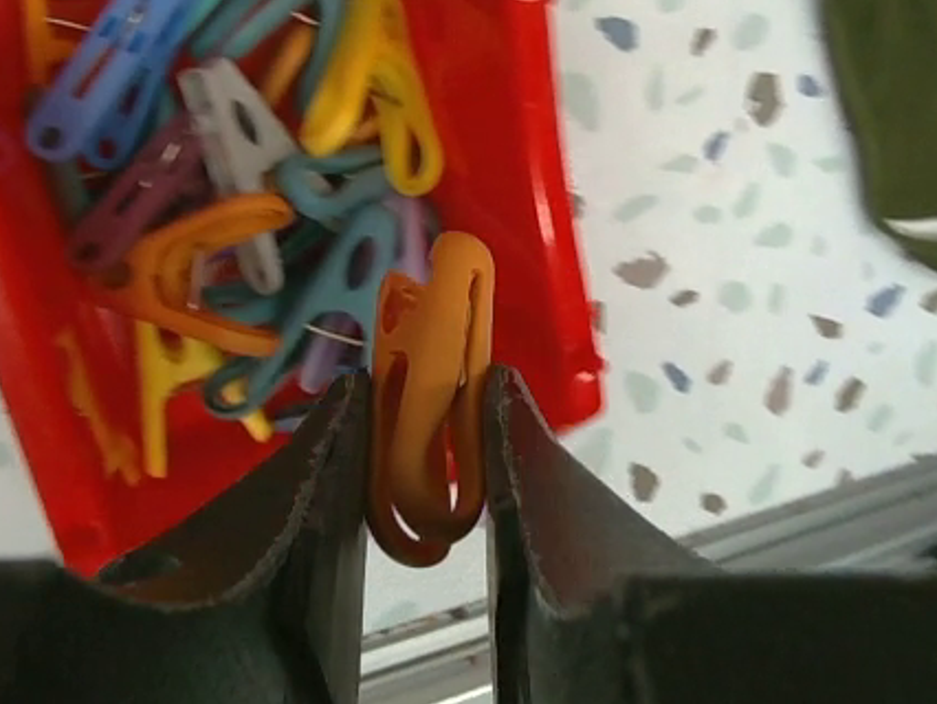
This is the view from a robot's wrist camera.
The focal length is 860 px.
- How far forward along the gripper's pointing direction does the teal clip located at [364, 168] sit relative to the gripper's fingertips (millimeters)?
- Around 84 mm
- How far in front of the tool tip does the orange clip located at [157, 293] sit along the tool axis, ignoring sideways offset (millimeters)?
- Around 42 mm
- What lateral offset do the fingertips have to make up to be aligned with the orange clip located at [157, 293] (millimeters)?
- Left: 67 mm
- does the gripper's pointing line pass within 19 mm of the teal clip located at [364, 168]
(yes/no)
- No
